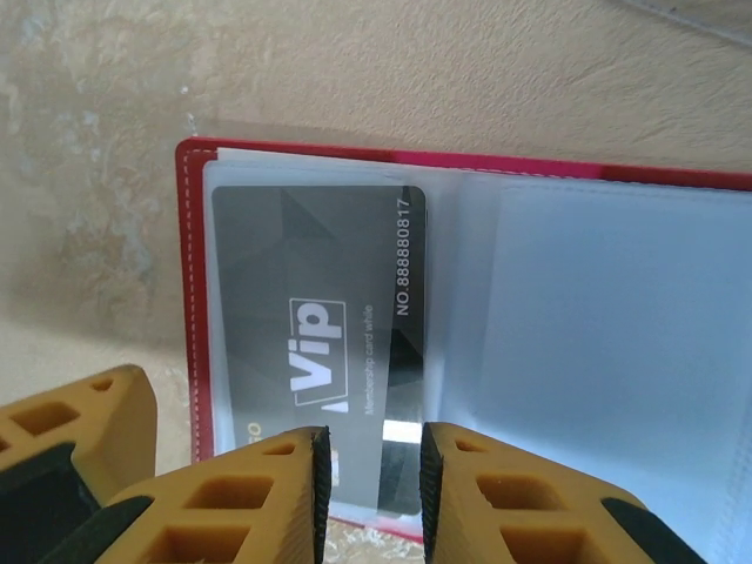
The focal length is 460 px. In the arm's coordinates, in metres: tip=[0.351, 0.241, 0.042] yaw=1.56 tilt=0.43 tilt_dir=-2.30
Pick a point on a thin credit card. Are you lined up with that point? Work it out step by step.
Thin credit card: pixel (322, 263)
Where the gripper would land: (406, 399)
Error right in the picture ≈ -0.020 m
Error up in the picture ≈ 0.034 m
Picture right, in the arm's axes = (cos(yaw), sin(yaw)) = (cos(1.56), sin(1.56)) = (0.011, 1.000)
Picture up, in the arm's axes = (-sin(yaw), cos(yaw)) = (-1.000, 0.011)
Move = error right × picture right + error up × picture up = -0.020 × (0.011, 1.000) + 0.034 × (-1.000, 0.011) = (-0.034, -0.020) m
New position = tip + move = (0.351, 0.241) + (-0.034, -0.020) = (0.317, 0.221) m
Length of the move = √((-0.034)² + (-0.020)²) = 0.039 m
Lined up (within 0.02 m)? 0.039 ≥ 0.02, so no
